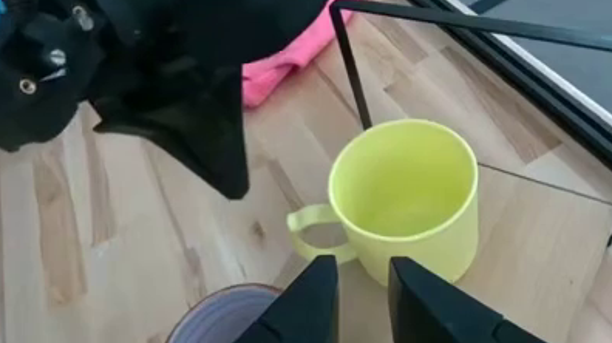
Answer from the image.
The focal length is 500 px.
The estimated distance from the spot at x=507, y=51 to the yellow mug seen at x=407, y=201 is 225 mm.
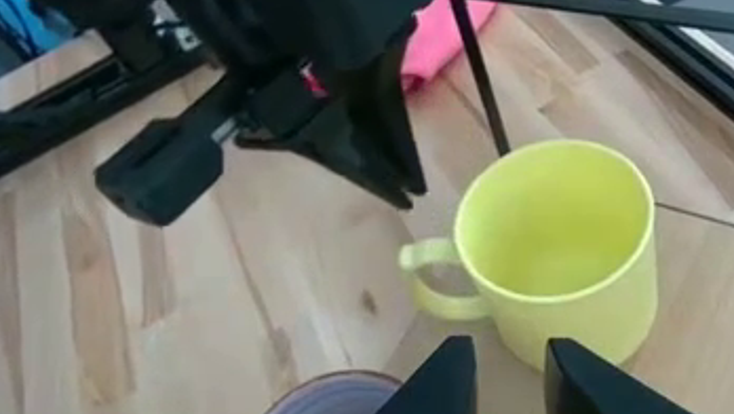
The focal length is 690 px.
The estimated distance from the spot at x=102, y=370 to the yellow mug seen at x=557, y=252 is 349 mm.
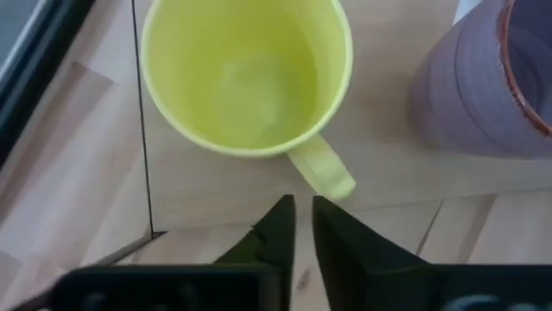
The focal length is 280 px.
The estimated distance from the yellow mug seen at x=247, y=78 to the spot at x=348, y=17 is 94 mm.
